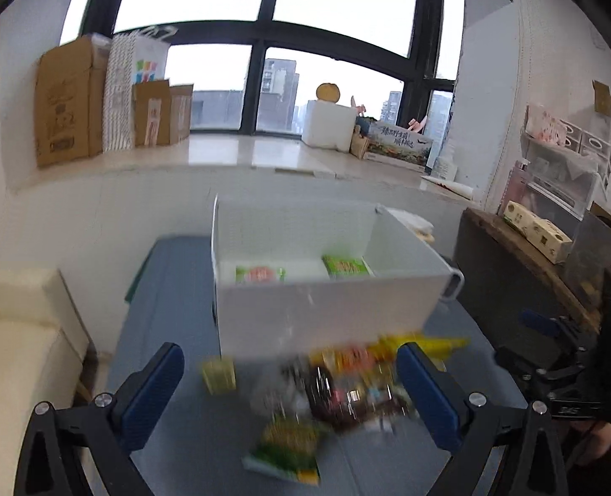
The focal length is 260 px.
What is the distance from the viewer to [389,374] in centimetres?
25.1

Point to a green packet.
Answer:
(286, 449)

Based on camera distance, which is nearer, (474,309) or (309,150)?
(309,150)

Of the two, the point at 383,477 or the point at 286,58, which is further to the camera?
the point at 286,58

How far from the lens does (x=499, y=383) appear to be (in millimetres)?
278

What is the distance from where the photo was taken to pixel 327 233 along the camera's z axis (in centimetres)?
45.5

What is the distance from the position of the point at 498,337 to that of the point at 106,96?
200.2 cm

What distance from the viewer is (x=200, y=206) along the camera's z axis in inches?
20.76

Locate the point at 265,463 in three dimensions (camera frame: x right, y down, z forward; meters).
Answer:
(-0.034, 0.194, 0.172)

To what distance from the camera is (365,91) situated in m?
1.007

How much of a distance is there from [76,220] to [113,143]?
30.3 cm

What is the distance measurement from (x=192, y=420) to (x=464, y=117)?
44.19 inches

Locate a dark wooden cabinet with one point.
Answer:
[519,281]

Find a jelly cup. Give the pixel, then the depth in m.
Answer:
(219, 374), 0.227 m

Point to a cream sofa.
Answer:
(11,357)

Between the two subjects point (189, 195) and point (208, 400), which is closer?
point (208, 400)

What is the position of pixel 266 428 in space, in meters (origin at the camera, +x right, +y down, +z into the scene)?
(-0.037, 0.175, 0.205)

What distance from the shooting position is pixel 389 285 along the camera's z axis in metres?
0.265

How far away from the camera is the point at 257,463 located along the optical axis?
0.171 meters

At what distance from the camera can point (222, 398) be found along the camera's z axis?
224mm

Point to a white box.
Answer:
(322, 311)

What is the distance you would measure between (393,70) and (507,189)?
706 millimetres
